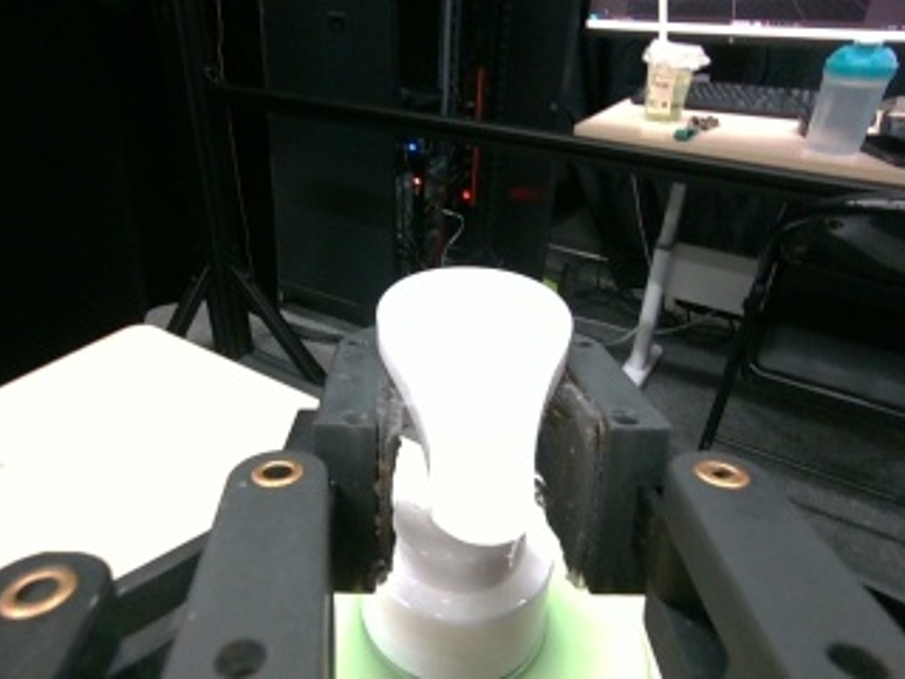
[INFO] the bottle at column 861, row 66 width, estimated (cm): 8.4
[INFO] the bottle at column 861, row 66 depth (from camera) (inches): 34.6
